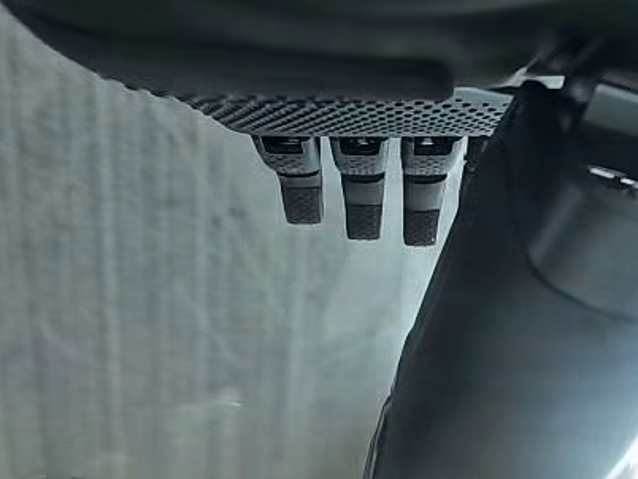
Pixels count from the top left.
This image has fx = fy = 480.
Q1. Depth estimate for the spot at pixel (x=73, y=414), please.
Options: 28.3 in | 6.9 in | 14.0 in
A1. 28.3 in

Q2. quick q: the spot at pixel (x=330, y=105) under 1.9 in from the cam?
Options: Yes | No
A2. No

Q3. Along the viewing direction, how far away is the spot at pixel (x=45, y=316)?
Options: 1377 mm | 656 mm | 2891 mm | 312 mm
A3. 656 mm

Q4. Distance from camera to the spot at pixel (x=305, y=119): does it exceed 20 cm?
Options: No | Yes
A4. No

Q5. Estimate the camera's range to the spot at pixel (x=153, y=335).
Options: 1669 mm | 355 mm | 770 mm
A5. 770 mm

